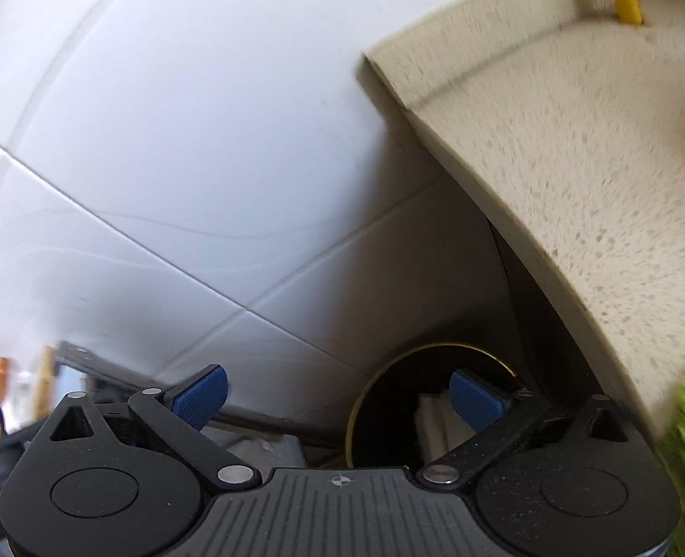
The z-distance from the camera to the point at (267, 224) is 24.1 centimeters.
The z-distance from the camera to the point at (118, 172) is 17.7 centimeters.
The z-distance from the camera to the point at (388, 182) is 24.0 centimeters.
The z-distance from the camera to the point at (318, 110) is 18.9 centimeters.
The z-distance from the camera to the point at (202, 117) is 17.2 centimeters.
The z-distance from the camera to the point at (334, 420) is 54.6 centimeters.
